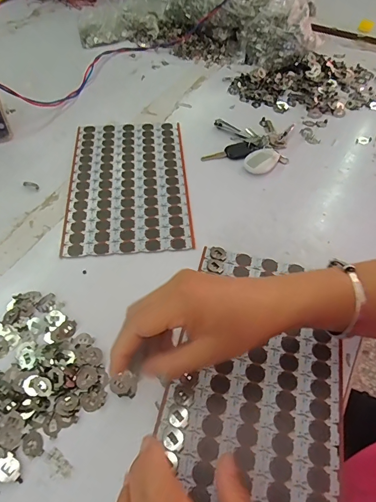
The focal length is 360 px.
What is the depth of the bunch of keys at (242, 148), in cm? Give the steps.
Edge pixels: (200, 159), (288, 159)
Physical span ~ 13.1 cm
Span in the image = 288 - 200 = 88 px
Distance = focal length * physical span / span in the image = 360 * 13.1 / 88 = 53.6 cm
